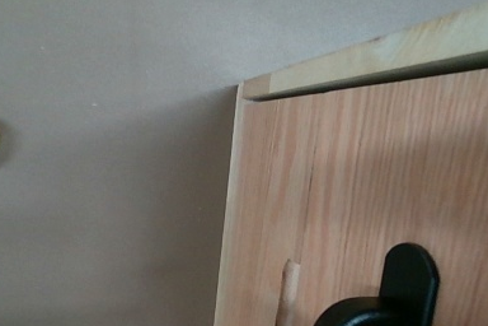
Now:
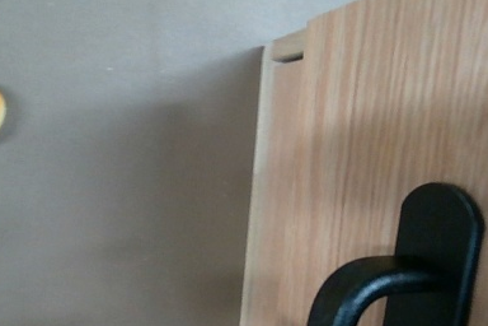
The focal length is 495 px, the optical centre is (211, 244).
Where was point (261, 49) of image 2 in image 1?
[235, 87]
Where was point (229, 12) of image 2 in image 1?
[205, 54]
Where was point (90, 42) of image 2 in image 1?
[78, 81]
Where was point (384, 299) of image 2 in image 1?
moved
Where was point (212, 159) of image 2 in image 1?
[188, 187]
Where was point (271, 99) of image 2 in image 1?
[241, 134]
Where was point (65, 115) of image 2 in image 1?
[53, 144]
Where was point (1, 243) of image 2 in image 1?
out of view
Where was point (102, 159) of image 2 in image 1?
[86, 185]
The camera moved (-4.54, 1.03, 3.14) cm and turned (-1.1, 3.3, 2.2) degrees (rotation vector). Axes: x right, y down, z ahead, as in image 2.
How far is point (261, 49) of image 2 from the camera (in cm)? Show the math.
In image 1: (235, 87)
Lens distortion: small
Corrected for the turn = (235, 87) rotated by (1.1, -3.3, -2.2) degrees = (200, 76)
Shift in x = 200 - 261 = -61 px
Pixels from centre = 200 - 211 = -11 px
Depth = (focal length * move right - pixels from centre * move ahead) / shift = (495 * (-4.54) - (-11) * 3.14) / (-61) = (-2247.3 - (-34.54)) / (-61) = -2212.76 / (-61) = 36.3 cm
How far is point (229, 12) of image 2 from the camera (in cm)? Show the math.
In image 1: (205, 54)
Lens distortion: small
Corrected for the turn = (205, 54) rotated by (1.1, -3.3, -2.2) degrees = (169, 43)
Shift in x = 169 - 229 = -60 px
Pixels from centre = 169 - 211 = -42 px
Depth = (focal length * move right - pixels from centre * move ahead) / shift = (495 * (-4.54) - (-42) * 3.14) / (-60) = (-2247.3 - (-131.88)) / (-60) = -2115.42 / (-60) = 35.3 cm
